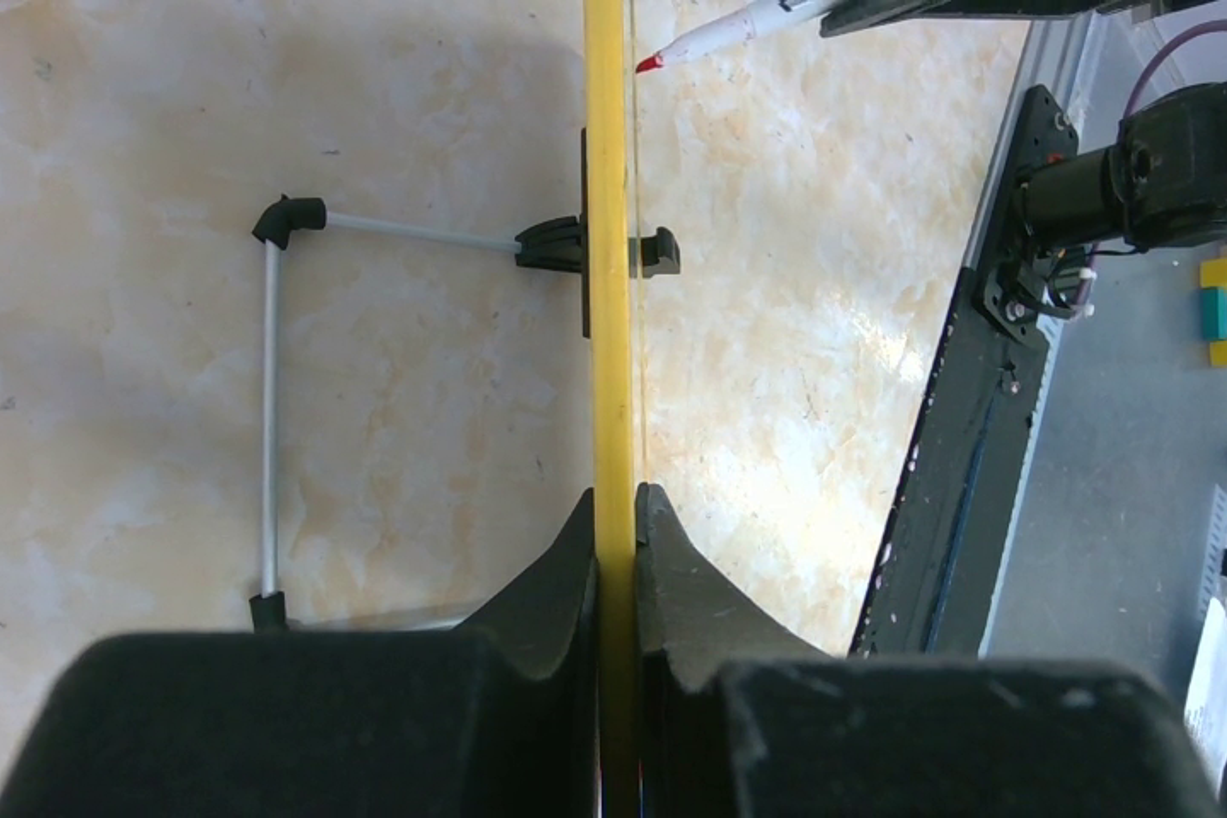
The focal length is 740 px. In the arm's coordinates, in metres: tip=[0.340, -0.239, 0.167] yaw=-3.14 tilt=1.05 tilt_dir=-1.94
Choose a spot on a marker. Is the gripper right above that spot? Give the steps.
Marker: pixel (733, 33)
Going straight down, the gripper lands at: (406, 486)
Error right in the picture ~ 0.054 m
Error up in the picture ~ 0.132 m
Picture right, in the arm's axes = (cos(yaw), sin(yaw)) = (cos(-3.14), sin(-3.14)) = (-1.000, -0.002)
Picture up, in the arm's axes = (-sin(yaw), cos(yaw)) = (0.002, -1.000)
Move = error right * picture right + error up * picture up = 0.054 * (-1.000, -0.002) + 0.132 * (0.002, -1.000) = (-0.054, -0.132) m
Goal = tip + move = (0.340, -0.239) + (-0.054, -0.132) = (0.286, -0.371) m
Length of the move = sqrt((-0.054)**2 + (-0.132)**2) = 0.143 m
Lined up (within 0.02 m)? 0.143 >= 0.02, so no
